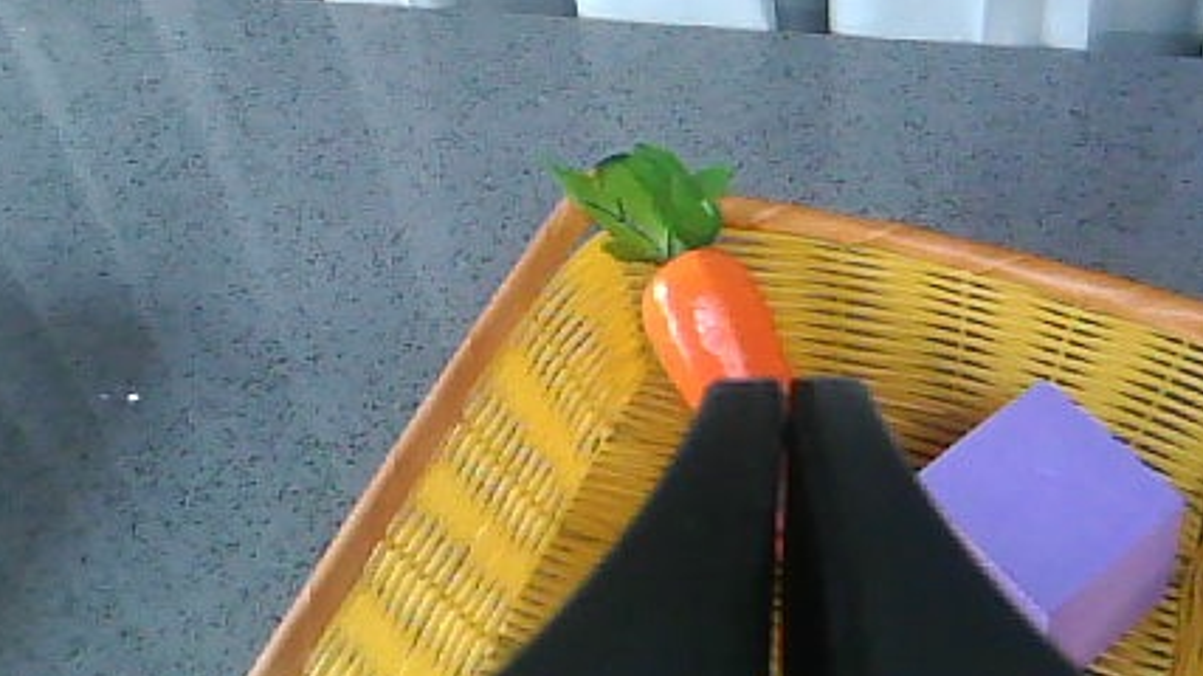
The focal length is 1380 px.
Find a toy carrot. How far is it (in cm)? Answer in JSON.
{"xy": [708, 316], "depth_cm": 47.9}
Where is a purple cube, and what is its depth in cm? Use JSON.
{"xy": [1063, 514], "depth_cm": 42.1}
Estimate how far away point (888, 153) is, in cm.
63.6
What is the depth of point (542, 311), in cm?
49.2
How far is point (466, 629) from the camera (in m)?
0.452
